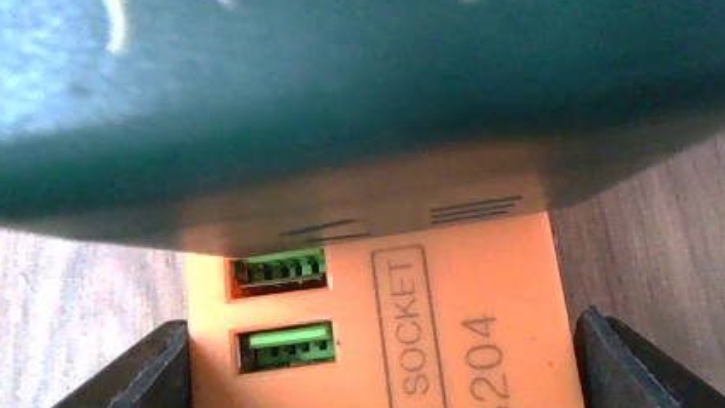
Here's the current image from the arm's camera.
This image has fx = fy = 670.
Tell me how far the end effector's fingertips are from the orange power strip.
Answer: 1.3 cm
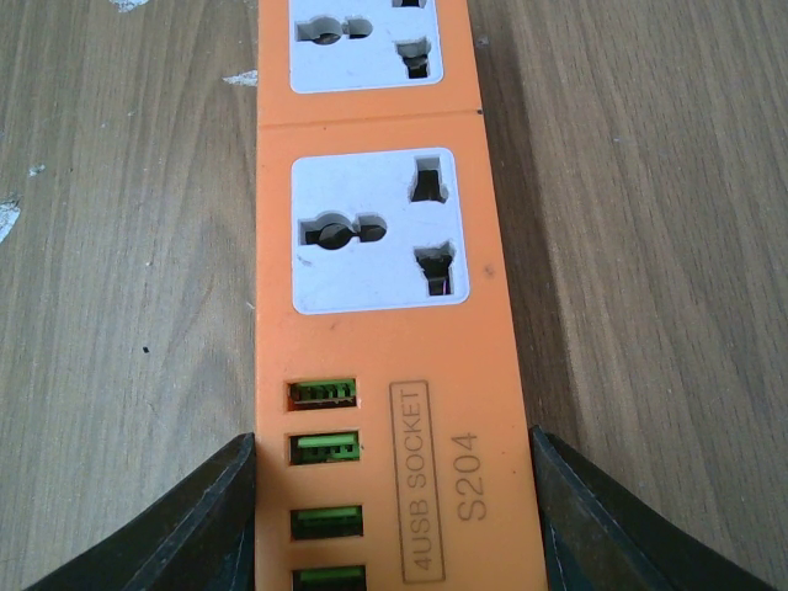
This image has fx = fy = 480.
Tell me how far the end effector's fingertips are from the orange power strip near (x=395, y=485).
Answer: 1.4 cm
